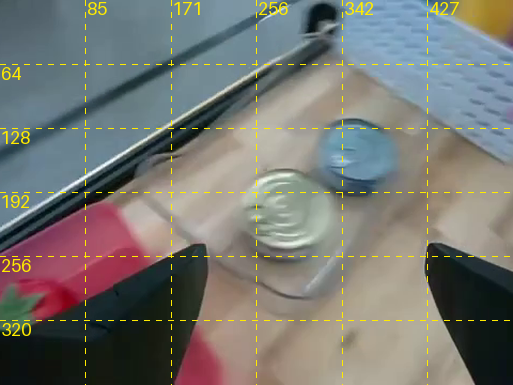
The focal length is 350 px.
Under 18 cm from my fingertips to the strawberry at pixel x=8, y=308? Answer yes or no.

no

